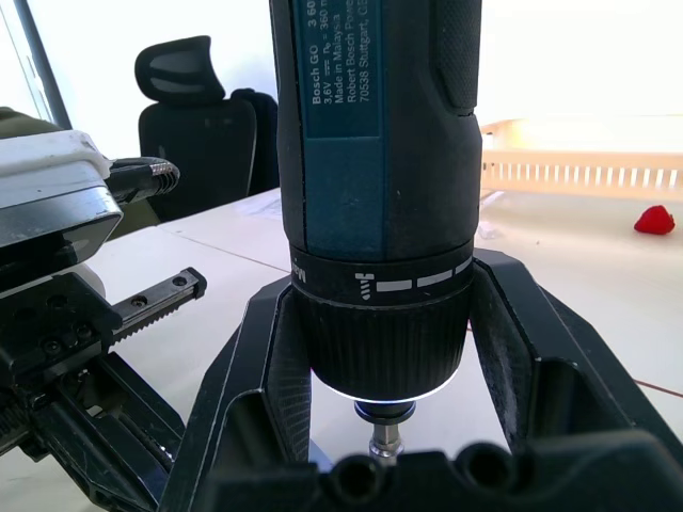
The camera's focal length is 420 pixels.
Can you tell how far pixel 471,112 is from the camera, in mm? 71 mm
Find the real distance, not the image one, between pixel 471,112 and pixel 343,46. Measure in mm. 24 mm
Give me the range from the camera to pixel 253,358. Measure in mm. 66 mm
Under 50 mm from the camera, pixel 284,34? Return a boolean. false
I want to know how far pixel 310,53 is from pixel 396,213. Measure in mm. 29 mm
